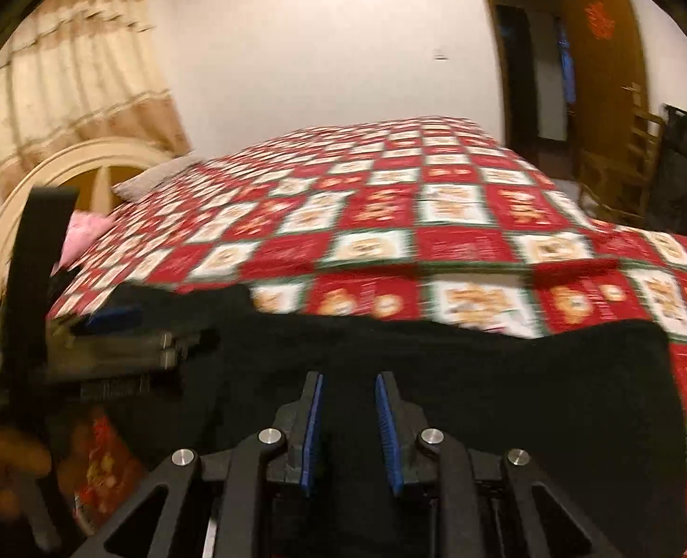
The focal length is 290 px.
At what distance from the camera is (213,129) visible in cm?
217.2

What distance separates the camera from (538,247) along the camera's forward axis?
9.62 inches

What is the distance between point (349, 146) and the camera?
79.8 centimetres

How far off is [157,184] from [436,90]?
6.726ft

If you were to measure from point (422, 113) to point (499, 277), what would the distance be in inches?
87.52

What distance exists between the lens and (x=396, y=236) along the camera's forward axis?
309 mm

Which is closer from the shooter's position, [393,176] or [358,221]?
[358,221]

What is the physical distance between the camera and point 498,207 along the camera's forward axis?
1.081 feet

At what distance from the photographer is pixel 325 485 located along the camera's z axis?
106 mm

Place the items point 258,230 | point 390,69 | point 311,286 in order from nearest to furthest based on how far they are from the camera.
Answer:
1. point 311,286
2. point 258,230
3. point 390,69

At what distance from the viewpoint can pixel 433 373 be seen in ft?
0.46

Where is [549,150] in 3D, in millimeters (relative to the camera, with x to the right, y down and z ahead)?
(2680, -1780, 2821)

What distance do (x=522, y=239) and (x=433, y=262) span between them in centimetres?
11.7

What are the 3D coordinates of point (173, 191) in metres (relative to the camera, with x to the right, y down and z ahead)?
(-0.724, -0.390, 1.045)

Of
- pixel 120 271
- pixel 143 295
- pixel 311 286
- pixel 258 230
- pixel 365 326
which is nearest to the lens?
pixel 365 326

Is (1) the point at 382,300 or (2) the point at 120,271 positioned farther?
(2) the point at 120,271

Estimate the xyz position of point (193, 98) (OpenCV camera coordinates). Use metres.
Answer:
(-1.282, -1.594, 1.894)

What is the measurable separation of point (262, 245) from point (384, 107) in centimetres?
210.6

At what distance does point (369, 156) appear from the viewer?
2.092 feet

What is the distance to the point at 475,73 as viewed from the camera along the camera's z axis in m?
1.65

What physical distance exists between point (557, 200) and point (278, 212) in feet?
1.41

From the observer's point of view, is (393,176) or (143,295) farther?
(393,176)

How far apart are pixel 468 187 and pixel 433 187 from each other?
54mm
